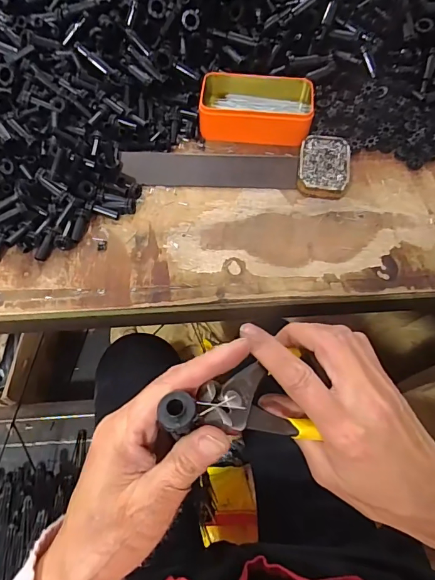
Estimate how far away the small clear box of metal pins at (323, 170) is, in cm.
51.1
